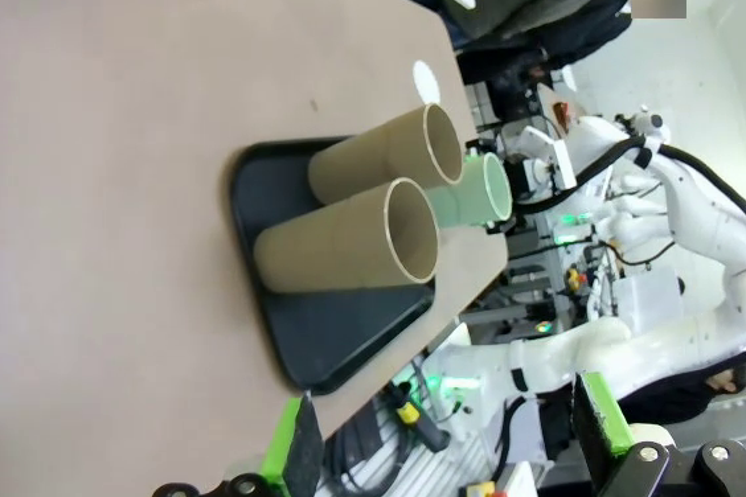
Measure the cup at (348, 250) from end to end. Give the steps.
Real size ≈ 16.2 cm
Edge pixels: (262, 280), (435, 222)
Size in the image = √((435 − 262)² + (280 − 222)²) = 182 px
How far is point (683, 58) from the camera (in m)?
4.131
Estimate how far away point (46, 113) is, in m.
0.288
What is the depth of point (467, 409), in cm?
89.6
